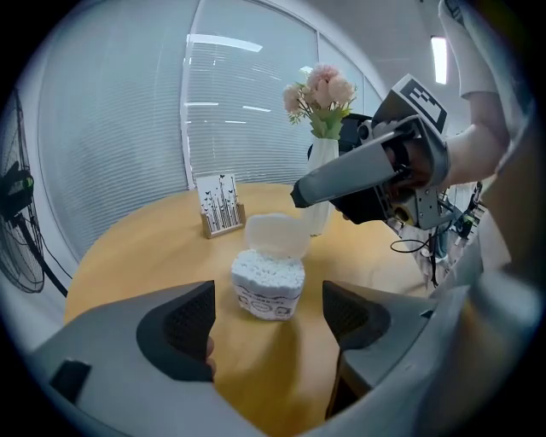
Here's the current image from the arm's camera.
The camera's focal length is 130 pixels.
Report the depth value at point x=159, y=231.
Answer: It's about 28.9 cm away.
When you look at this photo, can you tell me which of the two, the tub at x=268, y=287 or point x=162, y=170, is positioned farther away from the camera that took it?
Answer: It's point x=162, y=170.
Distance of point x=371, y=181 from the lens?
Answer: The camera is 7.9 cm from point x=371, y=181.
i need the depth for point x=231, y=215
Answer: The depth is 30.8 cm.
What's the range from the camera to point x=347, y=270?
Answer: The depth is 20.3 cm.
